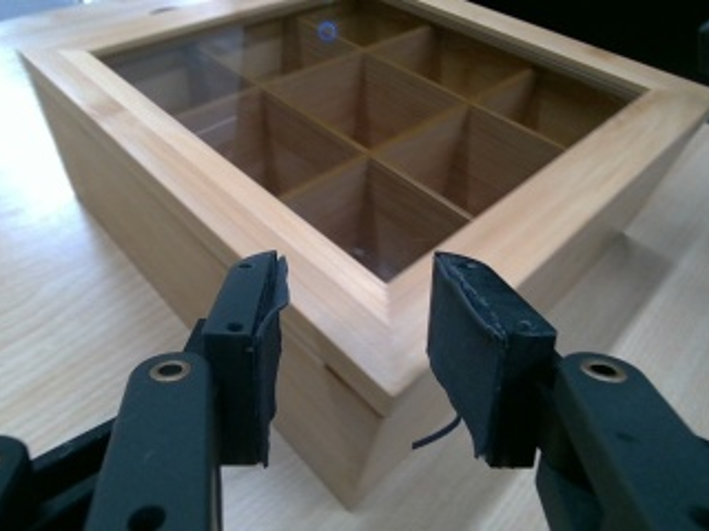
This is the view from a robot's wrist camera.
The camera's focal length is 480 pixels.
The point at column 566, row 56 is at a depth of 9.7 in.
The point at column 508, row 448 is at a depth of 3.0 in.
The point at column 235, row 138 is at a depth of 9.0 in.
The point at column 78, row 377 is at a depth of 7.5 in.
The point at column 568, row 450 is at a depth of 2.7 in.
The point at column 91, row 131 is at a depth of 7.2 in.
